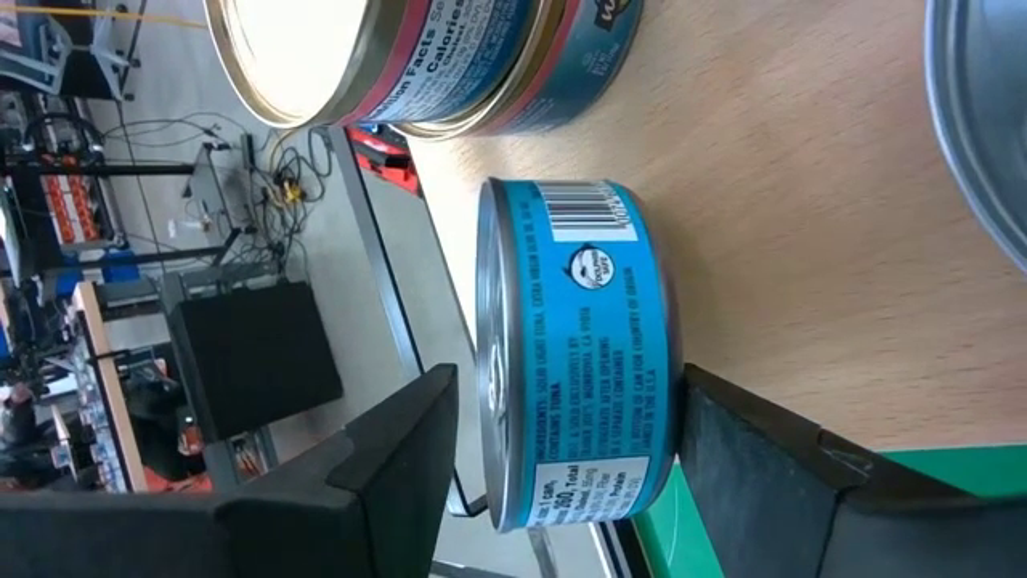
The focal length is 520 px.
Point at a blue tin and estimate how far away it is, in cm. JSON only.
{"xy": [580, 354], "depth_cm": 9.3}
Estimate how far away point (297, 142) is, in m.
2.35
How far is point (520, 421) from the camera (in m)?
0.09
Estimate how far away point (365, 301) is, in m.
2.20
